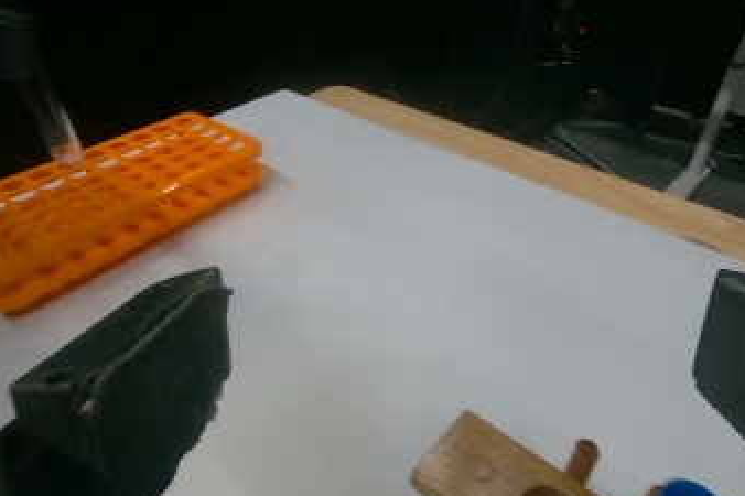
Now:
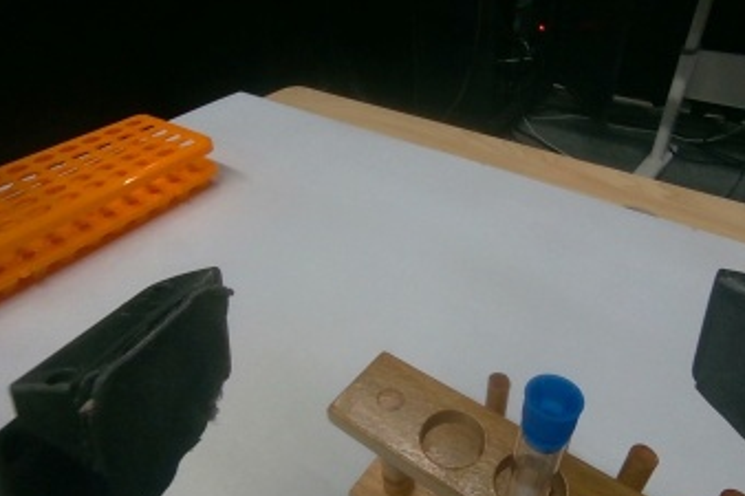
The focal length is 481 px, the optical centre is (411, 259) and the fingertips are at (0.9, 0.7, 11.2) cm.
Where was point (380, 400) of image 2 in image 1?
[468, 468]
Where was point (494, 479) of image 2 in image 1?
out of view
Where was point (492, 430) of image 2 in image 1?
out of view
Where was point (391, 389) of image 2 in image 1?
[479, 456]
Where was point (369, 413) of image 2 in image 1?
[457, 483]
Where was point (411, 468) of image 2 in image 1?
out of view
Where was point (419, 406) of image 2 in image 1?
[511, 479]
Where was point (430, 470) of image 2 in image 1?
out of view
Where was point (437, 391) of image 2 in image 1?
[529, 463]
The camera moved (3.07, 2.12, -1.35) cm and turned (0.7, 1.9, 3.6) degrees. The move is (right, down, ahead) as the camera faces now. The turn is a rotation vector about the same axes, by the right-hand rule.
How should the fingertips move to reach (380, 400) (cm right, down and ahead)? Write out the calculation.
In image 1: (468, 468)
Lens distortion: small
With the camera's turn undone = (468, 468) rotated by (-0.7, -1.9, -3.6) degrees = (465, 471)
Parallax in x = 465 - 380 = 85 px
Pixels from centre = 465 - 411 = 54 px
Depth = (focal length * move right - pixels from centre * move ahead) / parallax = (481 * 3.07 - 54 * (-1.35)) / 85 = (1476.67 - (-72.9)) / 85 = 1549.57 / 85 = 18.2 cm
Right of the camera = (x - centre x) * depth / focal length = (380 - 411) * 18.2 / 481 = -1.2 cm
Down from the camera = (y - centre y) * depth / focal length = (400 - 259) * 18.2 / 481 = 5.3 cm
From the fingertips = (right, down, depth) - fingertips = (-1.2, 5.3, 18.2) - (0.9, 0.7, 11.2) = (-2.1, 4.6, 7.0) cm
Would the fingertips close on that exact spot? no
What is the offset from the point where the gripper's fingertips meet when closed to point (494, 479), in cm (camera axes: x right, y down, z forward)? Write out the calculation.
In image 1: out of view, so can't triangulate
Estimated depth ≈ 16.0 cm
Right of the camera = (x - centre x) * depth / focal length = (494 - 411) * 16.0 / 481 = 2.8 cm
Down from the camera = (y - centre y) * depth / focal length = (479 - 259) * 16.0 / 481 = 7.3 cm
From the fingertips = (right, down, depth) - fingertips = (2.8, 7.3, 16.0) - (0.9, 0.7, 11.2) = (1.9, 6.6, 4.8) cm
Would the fingertips close on that exact spot? no
